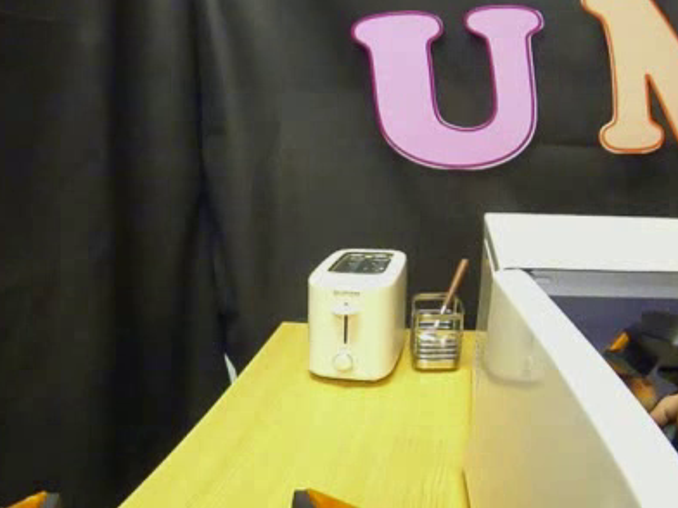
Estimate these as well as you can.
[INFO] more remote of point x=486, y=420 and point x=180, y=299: point x=180, y=299
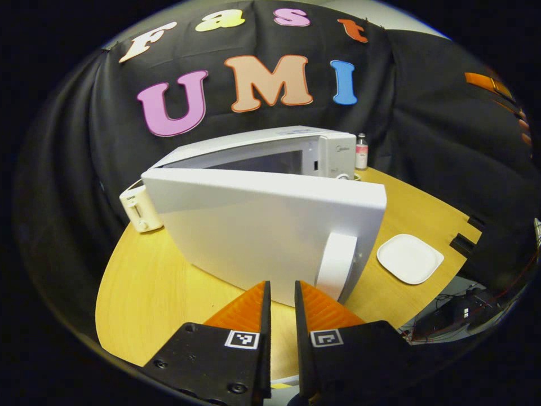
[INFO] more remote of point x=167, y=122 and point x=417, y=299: point x=167, y=122
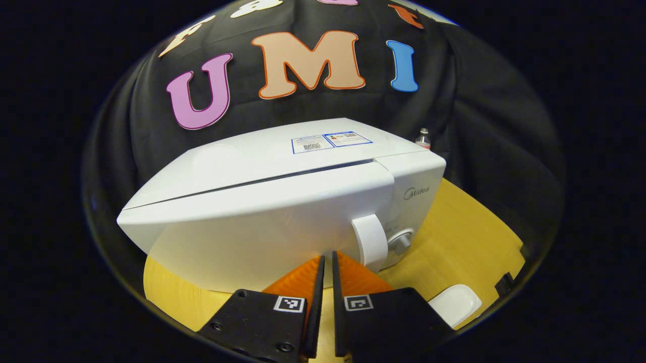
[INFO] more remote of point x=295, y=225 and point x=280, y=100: point x=280, y=100
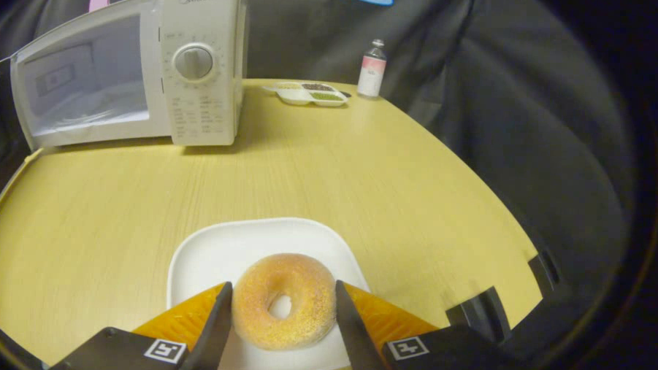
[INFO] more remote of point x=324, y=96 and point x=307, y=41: point x=307, y=41
